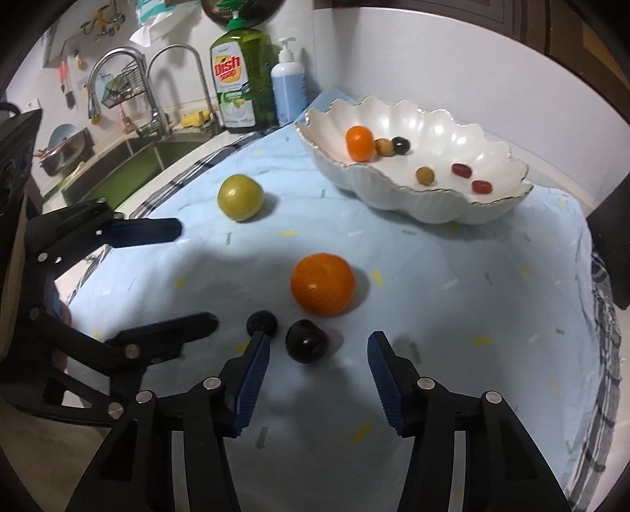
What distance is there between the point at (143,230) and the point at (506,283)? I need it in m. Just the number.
0.295

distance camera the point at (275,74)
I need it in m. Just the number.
0.316

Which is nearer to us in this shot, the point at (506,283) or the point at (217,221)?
point at (506,283)

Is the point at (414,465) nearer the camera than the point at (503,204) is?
Yes.

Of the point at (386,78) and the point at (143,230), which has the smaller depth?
point at (143,230)

